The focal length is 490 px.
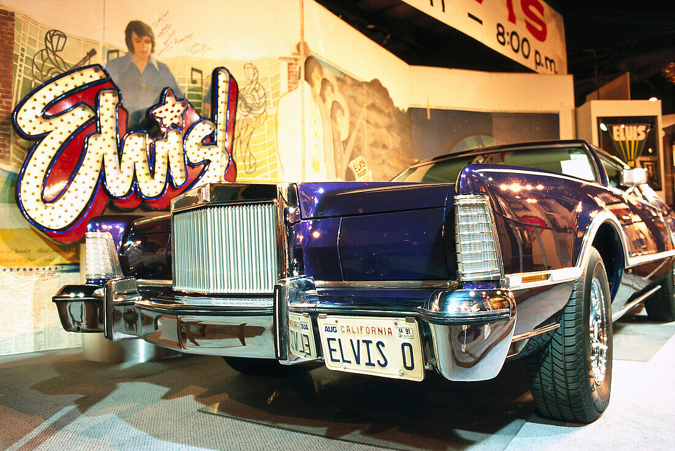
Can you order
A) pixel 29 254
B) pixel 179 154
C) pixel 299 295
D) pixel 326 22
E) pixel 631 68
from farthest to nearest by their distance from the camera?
pixel 631 68 > pixel 326 22 > pixel 179 154 > pixel 29 254 > pixel 299 295

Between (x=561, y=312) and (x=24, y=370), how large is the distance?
3.36 m

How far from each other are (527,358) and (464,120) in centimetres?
670

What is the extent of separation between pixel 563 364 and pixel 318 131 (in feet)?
15.4

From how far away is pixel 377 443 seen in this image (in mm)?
1927

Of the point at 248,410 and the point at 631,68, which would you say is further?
the point at 631,68

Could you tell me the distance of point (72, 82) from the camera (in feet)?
13.8

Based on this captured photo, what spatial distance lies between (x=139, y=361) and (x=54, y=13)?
9.63 feet

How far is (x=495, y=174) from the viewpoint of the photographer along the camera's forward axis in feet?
5.56

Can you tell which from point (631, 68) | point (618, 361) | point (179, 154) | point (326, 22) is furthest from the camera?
point (631, 68)

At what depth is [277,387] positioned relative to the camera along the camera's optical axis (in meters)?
2.78

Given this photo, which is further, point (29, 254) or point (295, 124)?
point (295, 124)

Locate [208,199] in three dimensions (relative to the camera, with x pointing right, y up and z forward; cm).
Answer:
(-52, 11, 199)

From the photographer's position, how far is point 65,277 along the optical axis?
13.5ft

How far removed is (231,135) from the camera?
527 cm

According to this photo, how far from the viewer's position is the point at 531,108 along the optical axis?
339 inches

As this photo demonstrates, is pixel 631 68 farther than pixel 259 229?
Yes

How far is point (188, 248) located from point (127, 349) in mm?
1855

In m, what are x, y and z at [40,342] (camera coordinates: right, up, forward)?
(-2.38, -0.94, 3.97)

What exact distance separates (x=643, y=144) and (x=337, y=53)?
19.3 feet

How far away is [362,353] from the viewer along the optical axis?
1629 millimetres

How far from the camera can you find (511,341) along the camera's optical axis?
5.09 ft

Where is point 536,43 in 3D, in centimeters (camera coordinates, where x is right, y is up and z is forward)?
(351, 321, 872)
